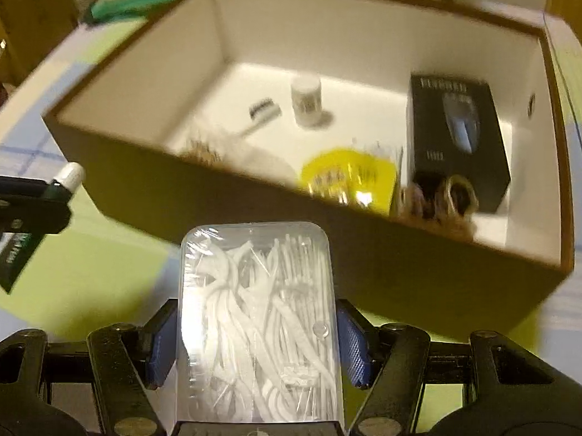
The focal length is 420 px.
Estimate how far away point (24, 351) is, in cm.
7.5
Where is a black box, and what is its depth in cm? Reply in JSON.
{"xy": [457, 136], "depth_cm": 30.1}
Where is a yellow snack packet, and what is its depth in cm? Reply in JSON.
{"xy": [349, 176], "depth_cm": 31.2}
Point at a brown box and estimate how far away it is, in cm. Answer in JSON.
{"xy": [228, 46], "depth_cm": 45.5}
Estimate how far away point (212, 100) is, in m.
0.434
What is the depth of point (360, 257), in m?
0.220
